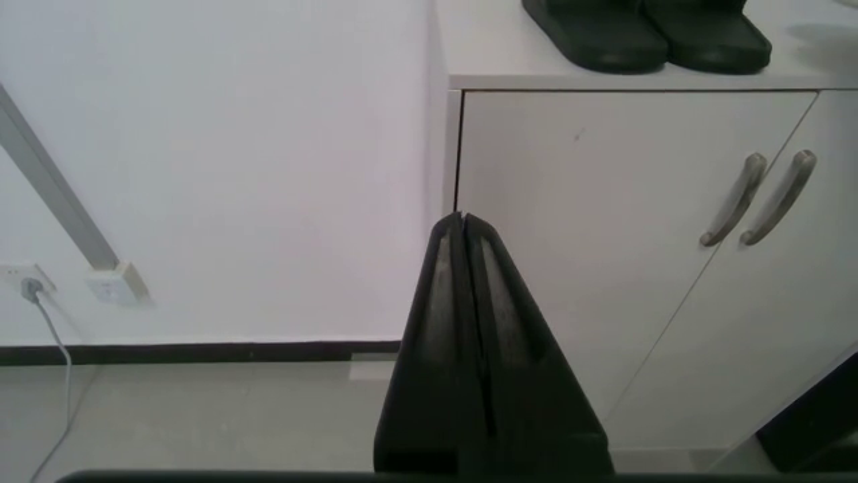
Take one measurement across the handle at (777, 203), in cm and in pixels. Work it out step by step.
Real size ≈ 8.2 cm
Endpoints: (750, 245), (811, 153)
Size in pixels = √((811 − 750)² + (245 − 153)²) = 110 px
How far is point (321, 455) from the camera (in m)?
0.751
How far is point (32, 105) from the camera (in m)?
0.510
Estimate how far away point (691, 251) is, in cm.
36.1
